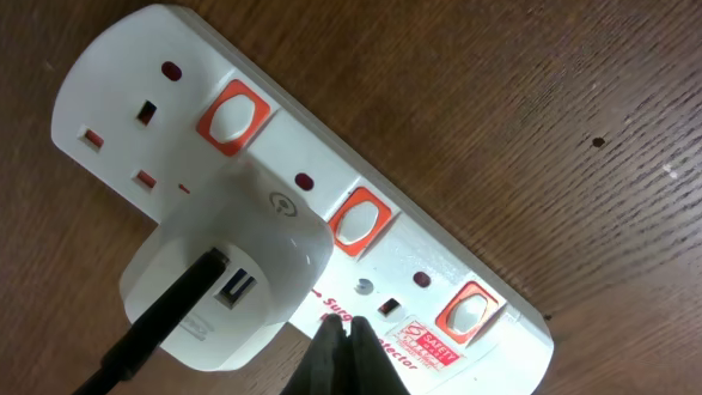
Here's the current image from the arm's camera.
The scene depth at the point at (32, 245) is 202 mm.
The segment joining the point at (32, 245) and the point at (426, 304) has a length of 204 mm.
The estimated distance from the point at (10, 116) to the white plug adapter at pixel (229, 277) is 150 mm.
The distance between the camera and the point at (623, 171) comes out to 146 mm.
